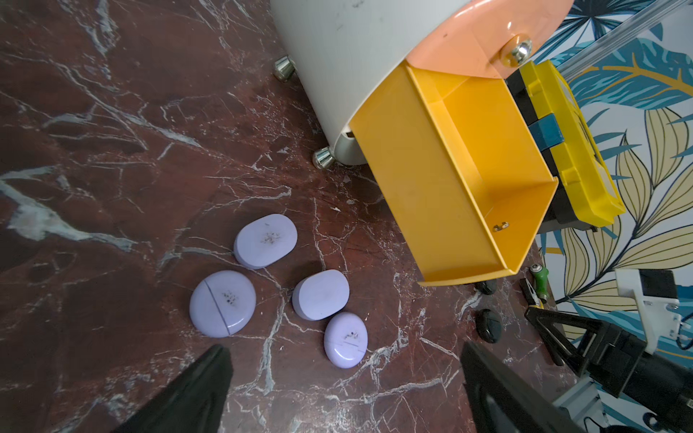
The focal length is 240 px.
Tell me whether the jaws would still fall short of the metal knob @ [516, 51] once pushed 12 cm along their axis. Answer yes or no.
Yes.
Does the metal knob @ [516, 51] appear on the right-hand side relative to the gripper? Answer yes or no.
Yes.
